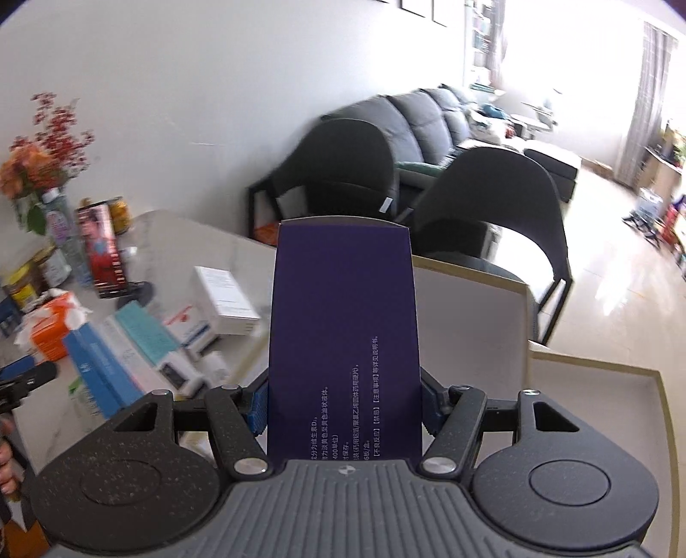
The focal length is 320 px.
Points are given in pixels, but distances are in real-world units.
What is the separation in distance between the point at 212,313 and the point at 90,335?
0.564 ft

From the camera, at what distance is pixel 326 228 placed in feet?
0.436

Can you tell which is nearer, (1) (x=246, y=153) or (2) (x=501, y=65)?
(1) (x=246, y=153)

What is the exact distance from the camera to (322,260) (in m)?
0.128

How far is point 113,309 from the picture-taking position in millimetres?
483

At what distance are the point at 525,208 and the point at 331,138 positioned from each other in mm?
703

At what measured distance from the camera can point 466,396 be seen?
8.8cm

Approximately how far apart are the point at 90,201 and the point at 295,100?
850 millimetres

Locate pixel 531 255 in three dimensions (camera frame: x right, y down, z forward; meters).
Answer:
(1.121, -0.259, 1.714)

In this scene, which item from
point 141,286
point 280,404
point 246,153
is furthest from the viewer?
point 246,153

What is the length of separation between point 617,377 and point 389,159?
90.4cm

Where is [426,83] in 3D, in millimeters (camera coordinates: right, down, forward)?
(631, -1690, 2067)

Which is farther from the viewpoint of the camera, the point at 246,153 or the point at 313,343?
the point at 246,153

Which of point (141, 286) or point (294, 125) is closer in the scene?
point (141, 286)

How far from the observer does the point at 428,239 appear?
105.1 centimetres

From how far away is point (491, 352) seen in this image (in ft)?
1.228

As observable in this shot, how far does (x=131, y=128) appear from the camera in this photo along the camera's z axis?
0.611 m

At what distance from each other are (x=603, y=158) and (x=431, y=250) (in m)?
3.952

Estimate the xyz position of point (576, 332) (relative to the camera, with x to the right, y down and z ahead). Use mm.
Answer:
(1186, 175, 1338)

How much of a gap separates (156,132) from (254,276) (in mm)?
573

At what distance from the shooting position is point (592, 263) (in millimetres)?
1730

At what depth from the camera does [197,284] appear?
450 mm

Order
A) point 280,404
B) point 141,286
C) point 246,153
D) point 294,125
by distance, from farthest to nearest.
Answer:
point 294,125
point 246,153
point 141,286
point 280,404
